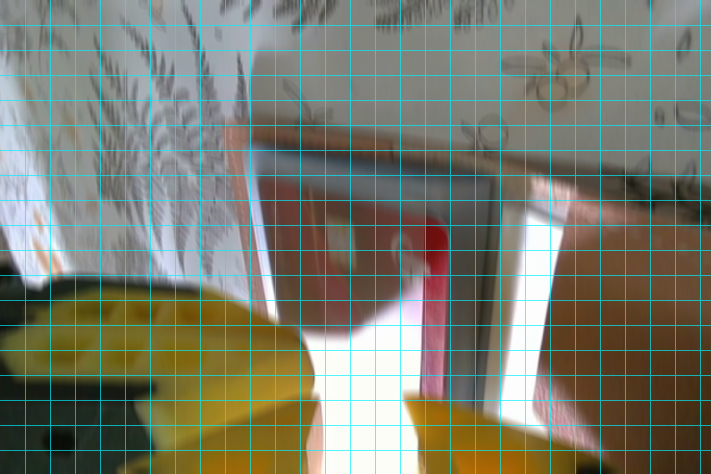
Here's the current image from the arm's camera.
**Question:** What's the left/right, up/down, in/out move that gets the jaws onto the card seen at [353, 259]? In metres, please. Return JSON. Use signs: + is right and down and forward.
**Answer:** {"right_m": -0.002, "down_m": -0.023, "forward_m": 0.025}

